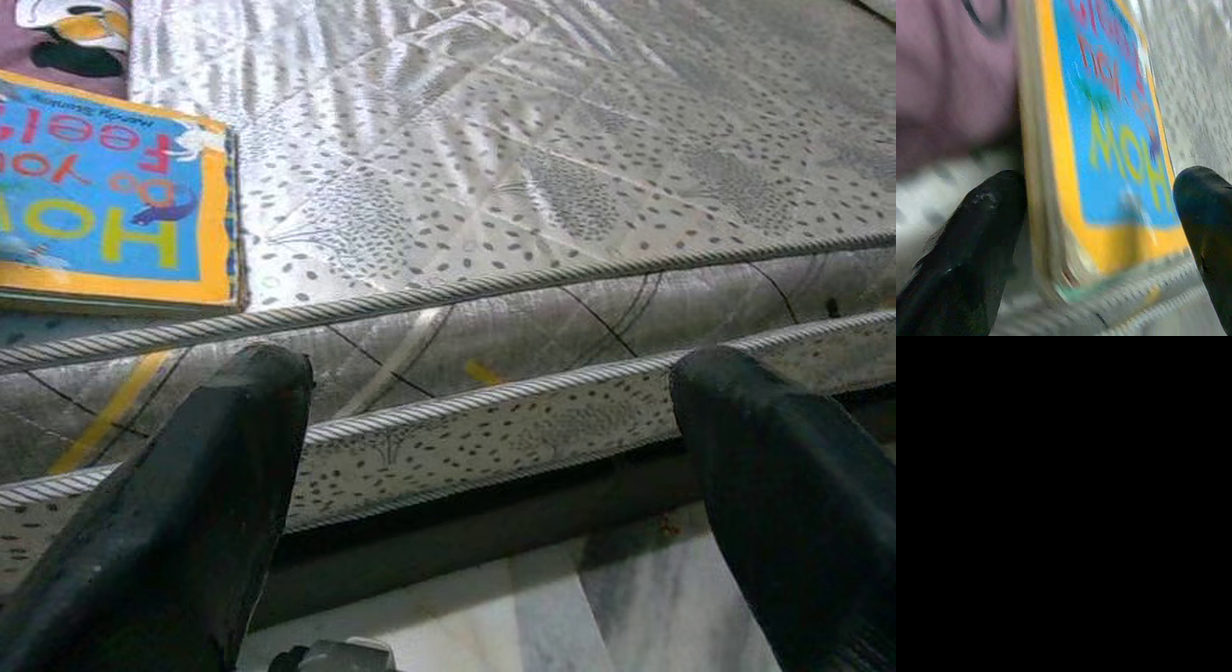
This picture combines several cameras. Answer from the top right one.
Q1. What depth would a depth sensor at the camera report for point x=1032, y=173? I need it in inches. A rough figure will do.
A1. Point x=1032, y=173 sits 3 in from the camera.

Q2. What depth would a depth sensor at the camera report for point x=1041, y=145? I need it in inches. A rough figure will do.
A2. Measured from the camera, point x=1041, y=145 is 3 in away.

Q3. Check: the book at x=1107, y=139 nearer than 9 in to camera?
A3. yes

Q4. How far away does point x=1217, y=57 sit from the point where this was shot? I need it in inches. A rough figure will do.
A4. Point x=1217, y=57 sits 13 in from the camera.

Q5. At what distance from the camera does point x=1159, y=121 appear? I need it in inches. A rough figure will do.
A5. In camera coordinates, point x=1159, y=121 has a depth of 7 in.

